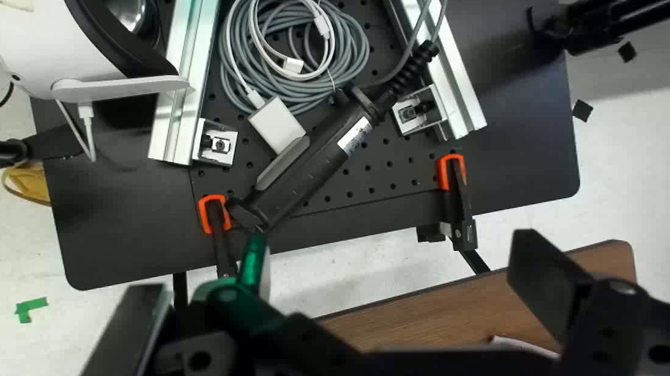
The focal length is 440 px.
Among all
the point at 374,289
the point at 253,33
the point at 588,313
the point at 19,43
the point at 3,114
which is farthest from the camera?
the point at 374,289

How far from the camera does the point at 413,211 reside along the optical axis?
1.776 feet

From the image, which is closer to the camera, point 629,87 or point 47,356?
point 47,356

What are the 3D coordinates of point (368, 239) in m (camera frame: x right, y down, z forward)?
(0.100, 0.153, 1.318)

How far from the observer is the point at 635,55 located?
1.47 meters

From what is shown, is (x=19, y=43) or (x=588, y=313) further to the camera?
(x=19, y=43)

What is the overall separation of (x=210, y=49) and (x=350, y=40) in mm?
150

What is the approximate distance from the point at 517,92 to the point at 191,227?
1.390 feet

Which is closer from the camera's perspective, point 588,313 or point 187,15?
point 588,313

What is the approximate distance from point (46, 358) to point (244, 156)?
1005 millimetres

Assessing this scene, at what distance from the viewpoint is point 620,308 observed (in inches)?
4.19

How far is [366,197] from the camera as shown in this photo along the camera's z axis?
51.9cm

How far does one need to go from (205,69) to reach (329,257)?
2.949 feet

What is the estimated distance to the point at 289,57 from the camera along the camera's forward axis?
0.49m

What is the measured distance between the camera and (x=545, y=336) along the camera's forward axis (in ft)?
1.90

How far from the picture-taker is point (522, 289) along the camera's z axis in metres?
0.15

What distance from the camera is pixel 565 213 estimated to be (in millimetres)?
1463

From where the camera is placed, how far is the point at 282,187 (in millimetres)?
451

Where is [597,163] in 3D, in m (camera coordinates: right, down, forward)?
(0.845, -0.079, 1.471)

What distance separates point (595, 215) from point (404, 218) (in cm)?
121.7

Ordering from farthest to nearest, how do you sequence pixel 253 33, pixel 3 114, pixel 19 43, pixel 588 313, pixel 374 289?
1. pixel 374 289
2. pixel 3 114
3. pixel 253 33
4. pixel 19 43
5. pixel 588 313

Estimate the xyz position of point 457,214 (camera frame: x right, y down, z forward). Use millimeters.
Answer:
(140, 30, 513)

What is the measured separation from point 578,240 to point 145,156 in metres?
1.43
